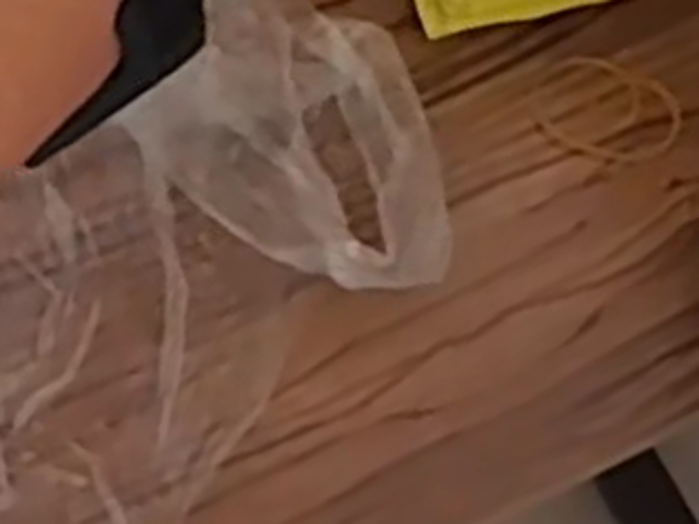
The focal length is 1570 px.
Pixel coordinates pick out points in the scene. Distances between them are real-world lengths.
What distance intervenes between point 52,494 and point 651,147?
0.228 meters

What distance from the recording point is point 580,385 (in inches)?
19.78

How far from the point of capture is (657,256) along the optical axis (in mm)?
517

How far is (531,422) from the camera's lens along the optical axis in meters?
0.498

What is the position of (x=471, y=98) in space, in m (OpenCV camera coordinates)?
(0.042, -0.056, 0.540)

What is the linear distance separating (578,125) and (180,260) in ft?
0.470

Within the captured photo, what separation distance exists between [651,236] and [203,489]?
16.9 cm

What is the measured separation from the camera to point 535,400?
499 mm

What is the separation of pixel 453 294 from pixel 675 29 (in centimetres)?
12.5

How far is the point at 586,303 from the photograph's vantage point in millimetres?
511

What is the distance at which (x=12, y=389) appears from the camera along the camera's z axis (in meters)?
0.468

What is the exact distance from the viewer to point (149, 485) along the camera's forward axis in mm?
479

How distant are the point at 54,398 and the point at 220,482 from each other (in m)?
0.058

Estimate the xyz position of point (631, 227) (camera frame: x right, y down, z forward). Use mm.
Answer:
(93, -11, 521)

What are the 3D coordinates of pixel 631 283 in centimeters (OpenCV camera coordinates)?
(9.2, 0.7, 51.4)

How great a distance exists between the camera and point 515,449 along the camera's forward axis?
496mm

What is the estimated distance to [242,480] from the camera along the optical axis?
484mm

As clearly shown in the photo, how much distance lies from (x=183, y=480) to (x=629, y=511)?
0.784 metres
